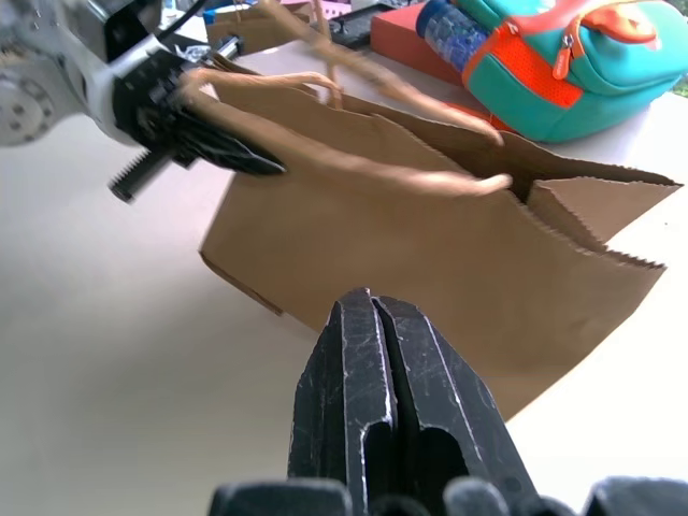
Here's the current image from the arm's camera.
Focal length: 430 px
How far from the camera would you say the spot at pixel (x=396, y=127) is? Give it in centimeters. 17.6 centimeters
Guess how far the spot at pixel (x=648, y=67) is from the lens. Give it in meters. 0.393 meters
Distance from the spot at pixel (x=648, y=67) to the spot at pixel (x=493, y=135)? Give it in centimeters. 34.1 centimeters
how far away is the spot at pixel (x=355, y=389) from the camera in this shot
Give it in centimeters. 6.1 centimeters
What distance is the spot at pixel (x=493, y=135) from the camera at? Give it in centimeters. 17.5 centimeters
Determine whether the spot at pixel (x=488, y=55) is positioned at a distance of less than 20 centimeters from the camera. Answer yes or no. No
